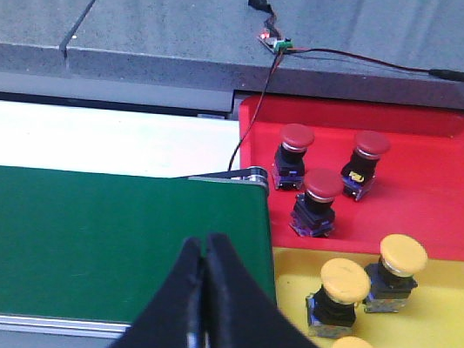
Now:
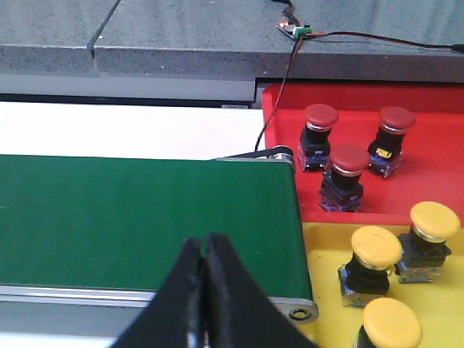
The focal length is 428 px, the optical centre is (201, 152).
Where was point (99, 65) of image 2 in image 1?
[72, 67]
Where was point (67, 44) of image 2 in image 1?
[38, 43]
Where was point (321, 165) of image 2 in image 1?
[294, 185]
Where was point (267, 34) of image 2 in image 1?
[248, 45]
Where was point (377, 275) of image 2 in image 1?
[344, 308]
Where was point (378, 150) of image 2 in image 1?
[351, 173]
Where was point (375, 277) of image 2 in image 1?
[342, 310]
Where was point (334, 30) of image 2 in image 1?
[315, 45]
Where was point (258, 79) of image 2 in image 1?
[236, 91]
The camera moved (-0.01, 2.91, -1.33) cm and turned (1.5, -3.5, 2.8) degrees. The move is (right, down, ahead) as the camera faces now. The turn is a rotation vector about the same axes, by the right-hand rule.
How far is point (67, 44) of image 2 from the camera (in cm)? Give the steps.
Match in image 1: (38, 43)
Lens distortion: small
With the camera's turn undone = (38, 43) rotated by (-1.5, 3.5, -2.8) degrees = (63, 64)
Shift in y = 64 - 44 = 20 px
Pixels from centre = 64 - 152 = -88 px
Depth = (focal length * move down - pixels from centre * move ahead) / shift = (428 * 2.91 - (-88) * (-1.33)) / 20 = (1245.48 - 117.04) / 20 = 1128.44 / 20 = 56.4 cm
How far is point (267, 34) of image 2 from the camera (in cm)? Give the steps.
Match in image 1: (248, 45)
Lens distortion: small
With the camera's turn undone = (248, 45) rotated by (-1.5, 3.5, -2.8) degrees = (269, 53)
Shift in y = 53 - 34 = 19 px
Pixels from centre = 53 - 152 = -99 px
Depth = (focal length * move down - pixels from centre * move ahead) / shift = (428 * 2.91 - (-99) * (-1.33)) / 19 = (1245.48 - 131.67) / 19 = 1113.81 / 19 = 58.6 cm
